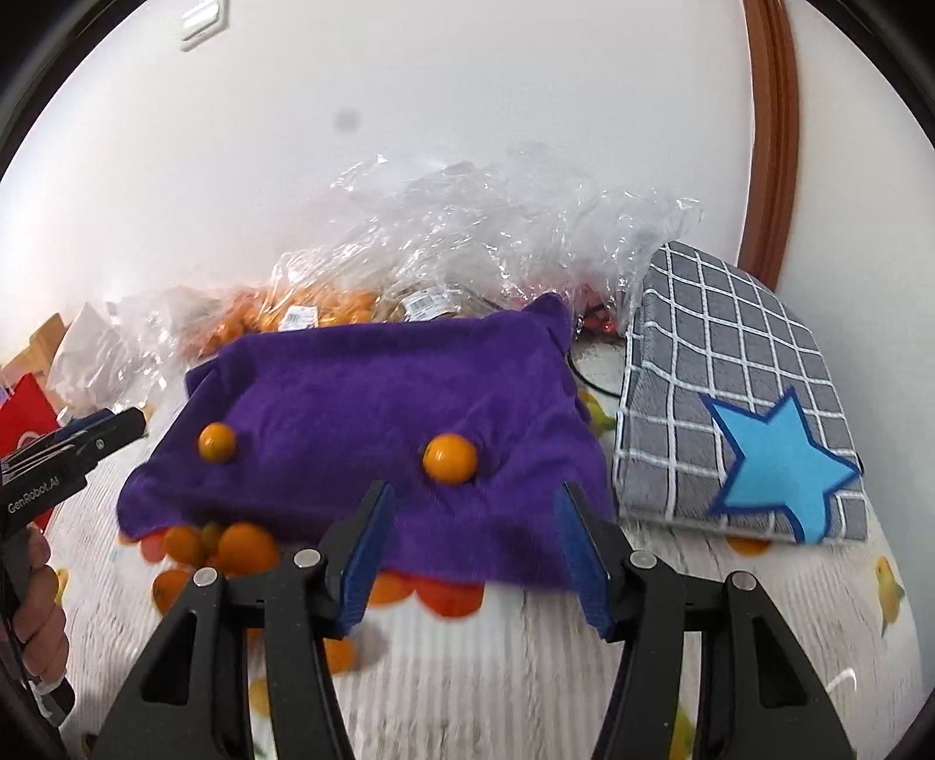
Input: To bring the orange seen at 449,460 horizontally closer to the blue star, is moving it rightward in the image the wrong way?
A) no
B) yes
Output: A
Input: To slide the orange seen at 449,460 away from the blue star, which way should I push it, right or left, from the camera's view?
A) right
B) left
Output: B
